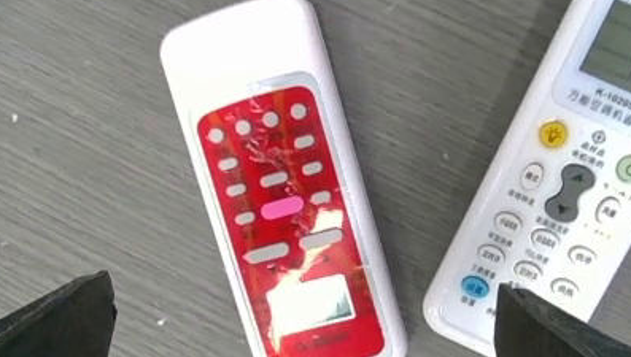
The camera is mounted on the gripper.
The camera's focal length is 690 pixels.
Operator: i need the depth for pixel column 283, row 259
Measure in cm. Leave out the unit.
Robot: 23.2
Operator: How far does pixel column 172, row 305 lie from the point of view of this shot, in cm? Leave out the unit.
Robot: 25.9
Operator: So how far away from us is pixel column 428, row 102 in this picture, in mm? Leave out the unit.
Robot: 236
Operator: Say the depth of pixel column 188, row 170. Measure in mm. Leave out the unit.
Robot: 252
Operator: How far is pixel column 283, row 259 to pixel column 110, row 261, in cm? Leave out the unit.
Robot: 7.4
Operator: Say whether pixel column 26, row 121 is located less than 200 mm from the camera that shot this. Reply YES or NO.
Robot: NO.
